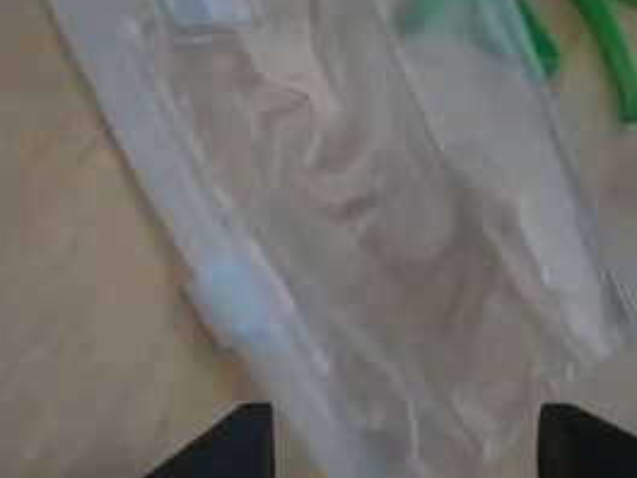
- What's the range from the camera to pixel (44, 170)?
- 11.4 cm
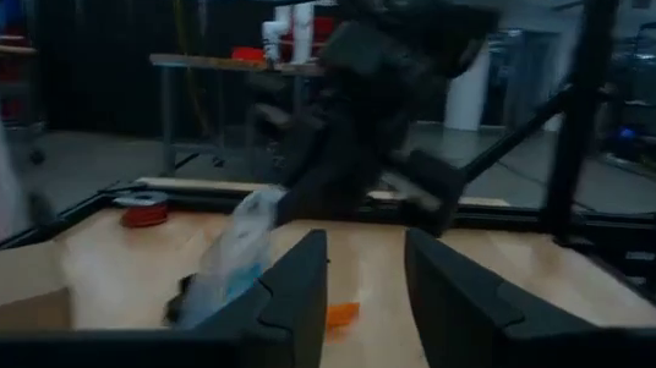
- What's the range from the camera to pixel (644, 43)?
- 439.8 cm
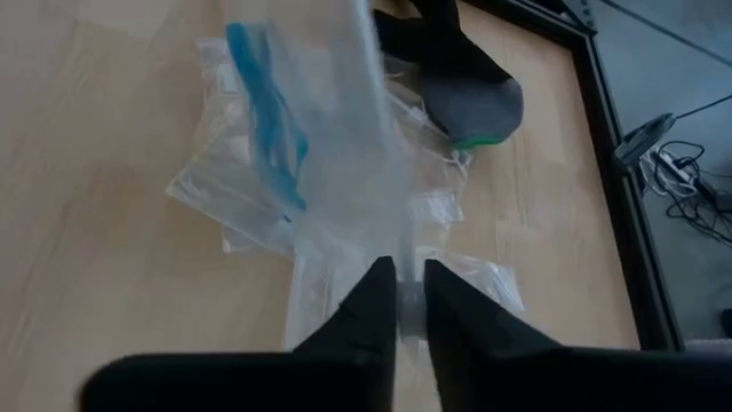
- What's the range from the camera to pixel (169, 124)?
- 21.9 cm
